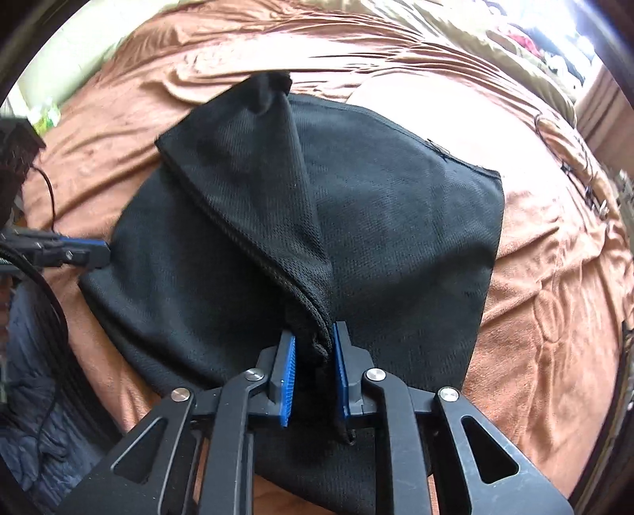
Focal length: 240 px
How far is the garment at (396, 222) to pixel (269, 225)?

3.6 in

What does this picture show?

A gripper with blue-lined fingers is at a piece of black fabric, partly folded over, lying on a wrinkled brownish-pink sheet, with another gripper partly visible at the left.

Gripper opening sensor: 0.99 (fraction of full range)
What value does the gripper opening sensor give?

0.99

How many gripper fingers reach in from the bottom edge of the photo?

Two fingers

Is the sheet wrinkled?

Yes, it is wrinkled

